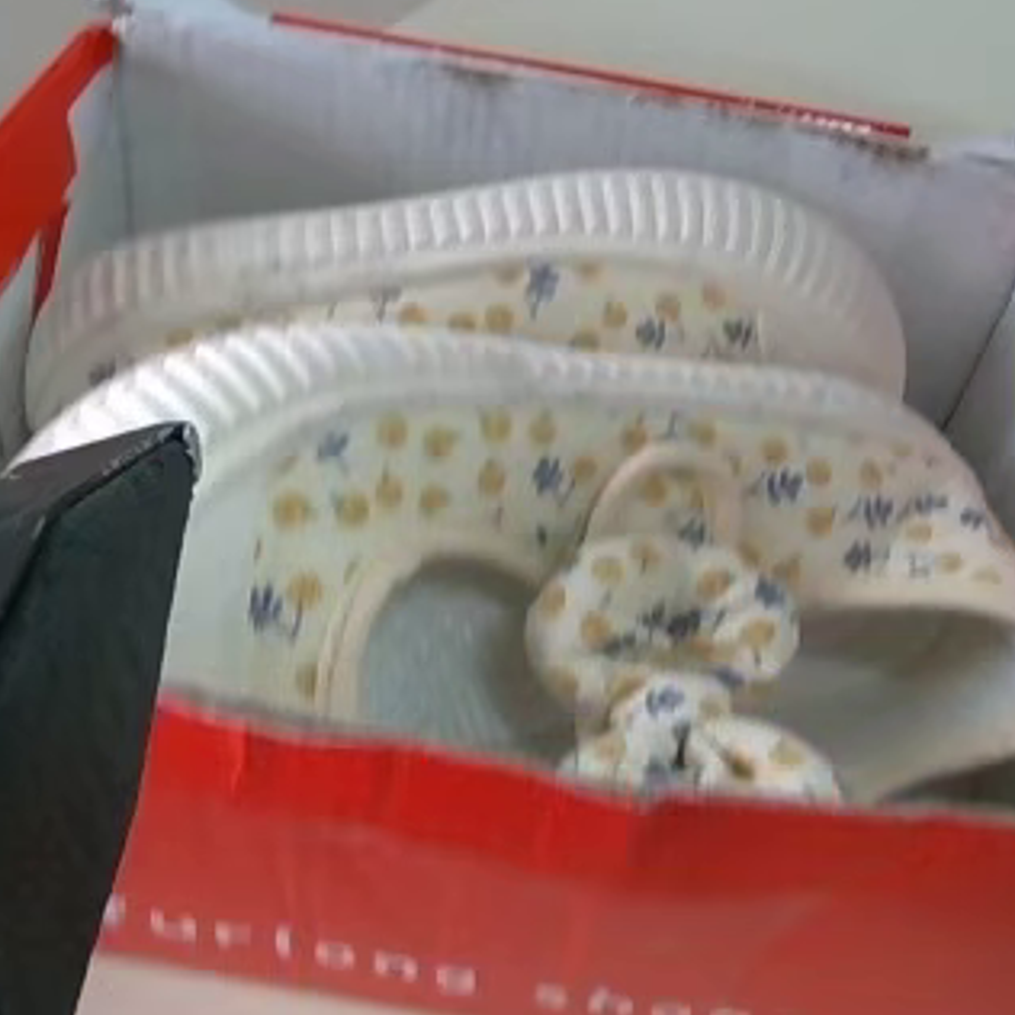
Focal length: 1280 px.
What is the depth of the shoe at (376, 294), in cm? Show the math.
True size ≈ 15.1 cm
Edge pixels: (46, 306), (880, 278)
Size in pixels = √((880 − 46)² + (306 − 278)²) = 834 px
Distance = focal length × true size ÷ size in pixels = 1280 × 15.1 ÷ 834 = 23.2 cm
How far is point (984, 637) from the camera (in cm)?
18.9
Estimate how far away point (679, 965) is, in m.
0.160
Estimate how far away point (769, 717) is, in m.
0.192
